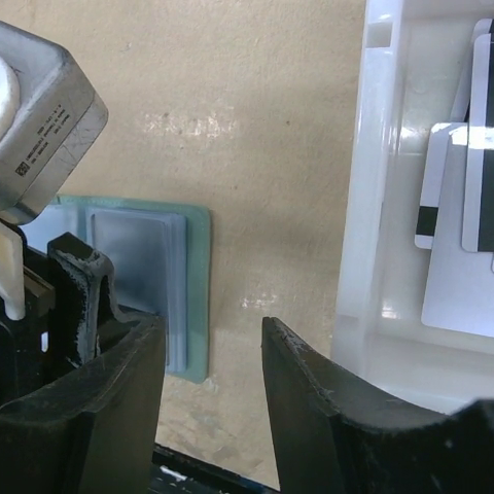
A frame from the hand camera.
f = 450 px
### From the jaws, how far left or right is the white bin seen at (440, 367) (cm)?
Close to 9.9 cm right.

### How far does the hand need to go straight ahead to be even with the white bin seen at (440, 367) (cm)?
Approximately 1.4 cm.

